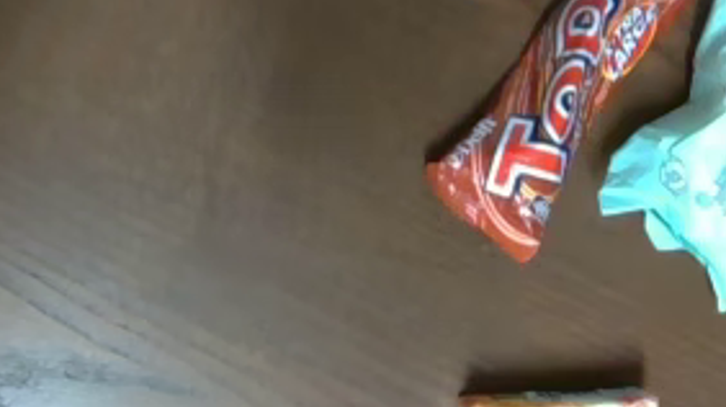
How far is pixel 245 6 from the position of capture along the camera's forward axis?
32.9cm

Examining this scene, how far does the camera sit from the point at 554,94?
1.054ft

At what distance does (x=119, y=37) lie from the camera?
1.050 ft

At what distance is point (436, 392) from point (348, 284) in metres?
0.06

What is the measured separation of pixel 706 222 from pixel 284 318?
0.16m

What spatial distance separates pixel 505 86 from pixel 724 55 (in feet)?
0.27

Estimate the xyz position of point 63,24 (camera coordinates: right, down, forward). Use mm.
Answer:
(-117, -70, 316)

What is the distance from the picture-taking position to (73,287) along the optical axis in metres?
0.32

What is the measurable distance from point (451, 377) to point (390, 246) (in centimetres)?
5.8

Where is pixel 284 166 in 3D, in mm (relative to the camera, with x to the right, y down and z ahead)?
(-32, -15, 330)

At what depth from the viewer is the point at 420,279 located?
1.112 feet

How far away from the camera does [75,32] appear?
317mm

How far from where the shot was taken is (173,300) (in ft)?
1.06

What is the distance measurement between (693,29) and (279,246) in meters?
0.19

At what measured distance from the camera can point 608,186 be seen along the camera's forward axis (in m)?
0.34

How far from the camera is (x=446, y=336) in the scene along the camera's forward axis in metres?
0.34

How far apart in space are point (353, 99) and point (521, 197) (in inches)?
2.97

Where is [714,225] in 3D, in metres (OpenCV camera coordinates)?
(0.128, 0.008, 0.322)
